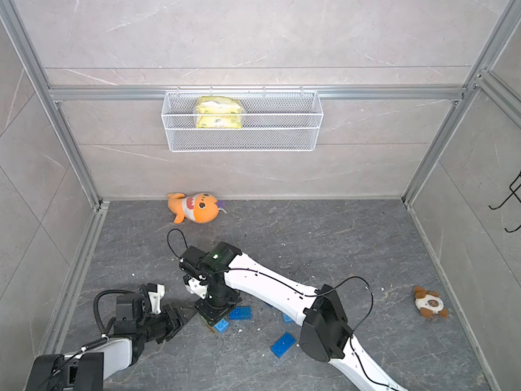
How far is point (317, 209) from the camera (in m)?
1.20
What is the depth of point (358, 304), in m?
0.96
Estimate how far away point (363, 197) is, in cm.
125.9
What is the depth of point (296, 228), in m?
1.15
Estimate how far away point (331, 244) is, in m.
1.10
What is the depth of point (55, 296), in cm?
103.2
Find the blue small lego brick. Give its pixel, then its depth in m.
(240, 312), 0.928 m
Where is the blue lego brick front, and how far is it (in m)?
(283, 343), 0.868 m
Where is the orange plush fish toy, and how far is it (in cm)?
(202, 208), 108.4 cm
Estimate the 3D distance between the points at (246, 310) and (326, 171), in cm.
58.3
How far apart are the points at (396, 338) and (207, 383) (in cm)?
52.7
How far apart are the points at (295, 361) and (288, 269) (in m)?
0.29
